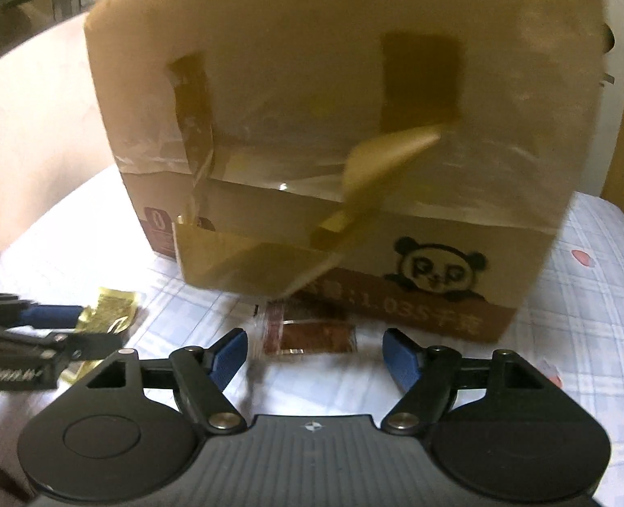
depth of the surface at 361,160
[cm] roughly 9.3 centimeters
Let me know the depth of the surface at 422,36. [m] roughly 0.080 meters
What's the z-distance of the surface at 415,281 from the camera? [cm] roughly 15.1 centimeters
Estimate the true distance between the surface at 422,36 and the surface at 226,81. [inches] roughly 3.4 inches
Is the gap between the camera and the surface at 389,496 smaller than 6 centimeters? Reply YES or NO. YES
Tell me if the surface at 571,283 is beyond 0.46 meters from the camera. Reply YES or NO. NO
